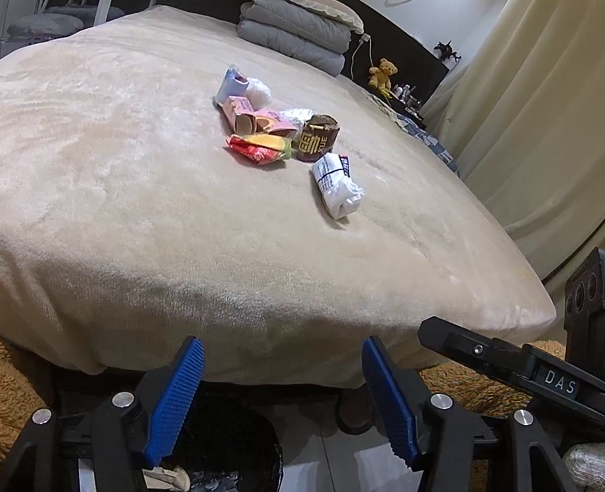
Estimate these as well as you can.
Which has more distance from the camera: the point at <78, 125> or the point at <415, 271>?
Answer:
point at <415, 271>
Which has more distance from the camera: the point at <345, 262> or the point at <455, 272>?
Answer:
point at <455, 272>
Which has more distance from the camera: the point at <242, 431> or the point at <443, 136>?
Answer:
point at <443, 136>
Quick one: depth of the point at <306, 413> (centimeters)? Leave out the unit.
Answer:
63.7
